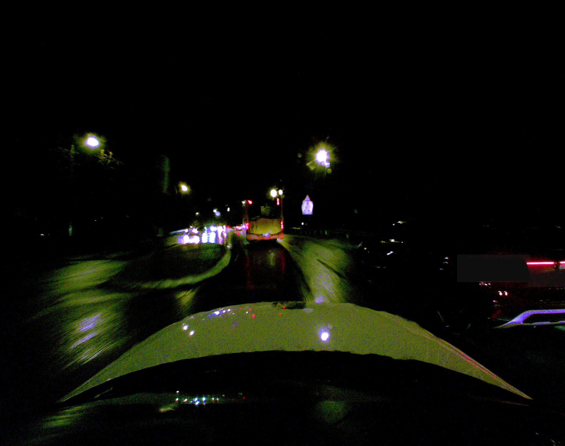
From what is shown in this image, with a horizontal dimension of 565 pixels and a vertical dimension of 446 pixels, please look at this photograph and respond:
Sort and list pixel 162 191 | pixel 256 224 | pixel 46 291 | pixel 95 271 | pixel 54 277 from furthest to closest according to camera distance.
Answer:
1. pixel 162 191
2. pixel 256 224
3. pixel 95 271
4. pixel 54 277
5. pixel 46 291

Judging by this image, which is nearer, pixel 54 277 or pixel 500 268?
pixel 500 268

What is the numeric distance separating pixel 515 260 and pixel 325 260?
601cm

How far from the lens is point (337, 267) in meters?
6.75

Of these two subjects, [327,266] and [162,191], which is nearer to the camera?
[327,266]

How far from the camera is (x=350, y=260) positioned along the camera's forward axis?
7.94 m

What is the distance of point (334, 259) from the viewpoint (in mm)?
8162

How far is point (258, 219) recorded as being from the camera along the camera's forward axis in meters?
13.4

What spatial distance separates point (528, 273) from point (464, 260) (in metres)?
0.52

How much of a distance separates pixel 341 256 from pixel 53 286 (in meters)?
8.80

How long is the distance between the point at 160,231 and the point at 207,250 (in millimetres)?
4838

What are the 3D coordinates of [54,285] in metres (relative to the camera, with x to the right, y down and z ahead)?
(-5.80, 1.57, 5.29)

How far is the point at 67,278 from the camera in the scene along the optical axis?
19.9ft

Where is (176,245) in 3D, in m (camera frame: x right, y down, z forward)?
(-3.23, 0.69, 6.20)

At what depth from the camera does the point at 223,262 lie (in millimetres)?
7769

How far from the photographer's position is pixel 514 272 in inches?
85.6

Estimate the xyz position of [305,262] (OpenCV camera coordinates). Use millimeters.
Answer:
(726, 1489, 7876)

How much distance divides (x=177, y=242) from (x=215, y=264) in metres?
1.41

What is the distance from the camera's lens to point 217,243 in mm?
14113

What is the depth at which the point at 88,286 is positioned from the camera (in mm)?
5308

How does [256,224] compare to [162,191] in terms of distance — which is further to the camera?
[162,191]

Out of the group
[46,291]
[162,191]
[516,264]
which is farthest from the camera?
[162,191]

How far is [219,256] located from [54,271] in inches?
211
